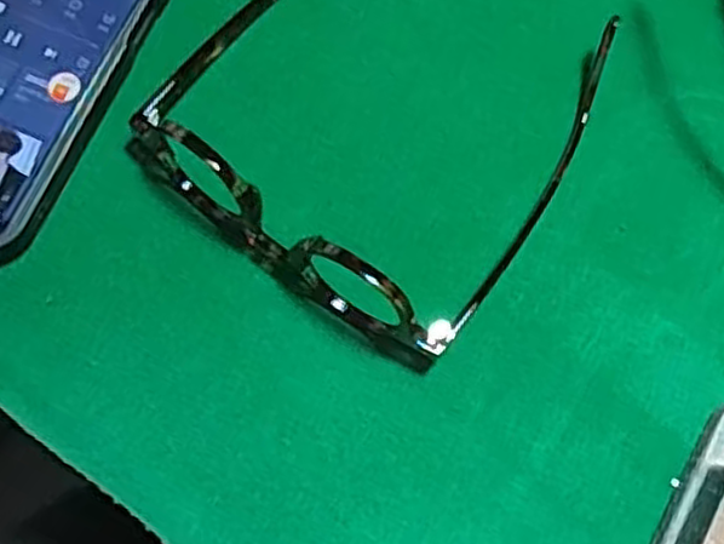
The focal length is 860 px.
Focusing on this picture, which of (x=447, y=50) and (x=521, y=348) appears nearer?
(x=521, y=348)

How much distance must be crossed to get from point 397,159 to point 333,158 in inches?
0.95

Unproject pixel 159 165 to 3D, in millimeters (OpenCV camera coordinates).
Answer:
(-73, -39, 316)

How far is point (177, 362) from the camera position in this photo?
30.6 centimetres

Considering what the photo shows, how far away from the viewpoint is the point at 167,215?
0.318 m

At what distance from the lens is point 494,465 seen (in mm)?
295

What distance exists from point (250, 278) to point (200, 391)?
0.043 m

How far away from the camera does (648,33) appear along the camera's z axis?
1.086 feet

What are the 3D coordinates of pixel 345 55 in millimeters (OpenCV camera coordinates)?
(-6, -86, 334)

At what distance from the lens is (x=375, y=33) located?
337 millimetres

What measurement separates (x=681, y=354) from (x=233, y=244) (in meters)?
0.164

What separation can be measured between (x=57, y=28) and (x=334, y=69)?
0.104 m

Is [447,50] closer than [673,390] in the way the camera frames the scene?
No

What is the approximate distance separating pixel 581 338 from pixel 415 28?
138 millimetres

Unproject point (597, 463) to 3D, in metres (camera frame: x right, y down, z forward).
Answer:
(0.080, 0.064, 0.294)

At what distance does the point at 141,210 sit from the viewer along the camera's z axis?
317 millimetres

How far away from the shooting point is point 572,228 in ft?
1.026

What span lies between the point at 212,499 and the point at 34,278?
4.02 inches

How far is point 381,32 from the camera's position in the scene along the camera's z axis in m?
0.337

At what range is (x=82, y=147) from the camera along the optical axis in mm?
320
